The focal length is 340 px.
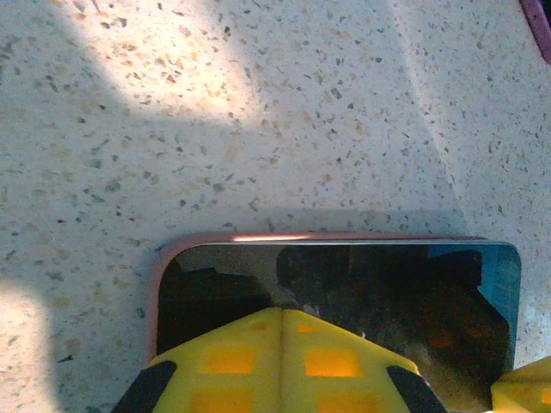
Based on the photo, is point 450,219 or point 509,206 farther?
point 509,206

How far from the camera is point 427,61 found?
0.493 ft

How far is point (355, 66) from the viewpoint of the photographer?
130 mm

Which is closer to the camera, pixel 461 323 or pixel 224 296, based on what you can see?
pixel 224 296

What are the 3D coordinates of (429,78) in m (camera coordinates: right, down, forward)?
(0.069, -0.058, 0.150)

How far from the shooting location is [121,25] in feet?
0.301

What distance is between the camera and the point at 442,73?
0.508 ft

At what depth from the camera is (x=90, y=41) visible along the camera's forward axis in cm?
8.8

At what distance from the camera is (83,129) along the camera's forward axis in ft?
0.283

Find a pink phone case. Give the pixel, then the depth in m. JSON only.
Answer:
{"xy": [257, 237], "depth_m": 0.101}

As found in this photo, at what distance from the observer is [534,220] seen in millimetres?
186

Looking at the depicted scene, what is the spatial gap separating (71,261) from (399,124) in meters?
0.127

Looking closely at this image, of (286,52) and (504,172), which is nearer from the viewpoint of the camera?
(286,52)

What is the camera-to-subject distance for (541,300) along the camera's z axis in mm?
185

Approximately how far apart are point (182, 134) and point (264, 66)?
3.8cm

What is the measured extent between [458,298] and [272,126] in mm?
99

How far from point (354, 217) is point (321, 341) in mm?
62

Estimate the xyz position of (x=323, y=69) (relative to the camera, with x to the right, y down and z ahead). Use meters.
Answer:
(0.018, -0.050, 0.123)
